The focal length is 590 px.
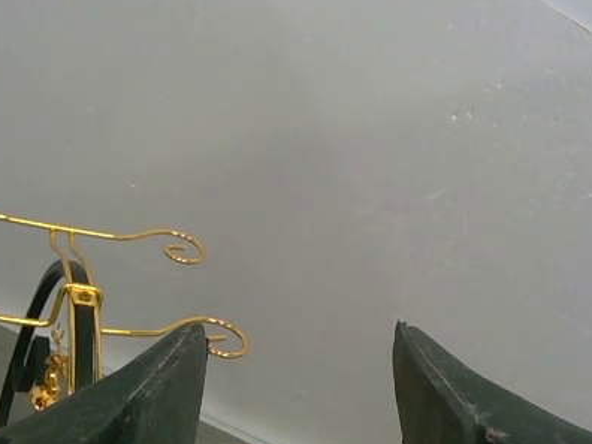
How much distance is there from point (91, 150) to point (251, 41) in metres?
0.207

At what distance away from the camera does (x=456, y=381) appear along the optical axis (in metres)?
0.099

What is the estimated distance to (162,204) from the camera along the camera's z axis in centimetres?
64.1

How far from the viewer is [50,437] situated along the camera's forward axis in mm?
75

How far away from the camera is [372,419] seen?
2.332 ft

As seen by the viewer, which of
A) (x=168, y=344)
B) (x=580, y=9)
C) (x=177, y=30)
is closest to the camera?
(x=168, y=344)

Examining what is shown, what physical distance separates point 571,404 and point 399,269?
0.269 meters

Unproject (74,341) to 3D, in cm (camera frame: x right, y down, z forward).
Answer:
(-12.7, 6.9, 33.4)

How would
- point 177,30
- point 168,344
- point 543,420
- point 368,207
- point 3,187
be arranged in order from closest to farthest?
point 543,420
point 168,344
point 177,30
point 368,207
point 3,187

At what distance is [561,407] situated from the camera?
671mm

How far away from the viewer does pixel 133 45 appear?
0.582 meters

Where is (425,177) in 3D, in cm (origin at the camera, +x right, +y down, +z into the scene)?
(13.0, -4.4, 59.2)

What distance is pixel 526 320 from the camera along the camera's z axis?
635mm

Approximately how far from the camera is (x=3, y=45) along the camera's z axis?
59.8cm

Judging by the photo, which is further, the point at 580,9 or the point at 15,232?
the point at 15,232

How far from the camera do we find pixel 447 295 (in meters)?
0.637

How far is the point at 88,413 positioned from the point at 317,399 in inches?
25.80

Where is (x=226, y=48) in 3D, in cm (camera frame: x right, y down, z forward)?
(-6.6, -16.4, 57.3)

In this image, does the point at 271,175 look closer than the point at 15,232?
Yes

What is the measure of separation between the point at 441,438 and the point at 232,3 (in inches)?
20.77

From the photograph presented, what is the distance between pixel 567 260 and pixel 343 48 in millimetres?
315

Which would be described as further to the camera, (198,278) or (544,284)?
(198,278)

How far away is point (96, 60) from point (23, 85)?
86mm
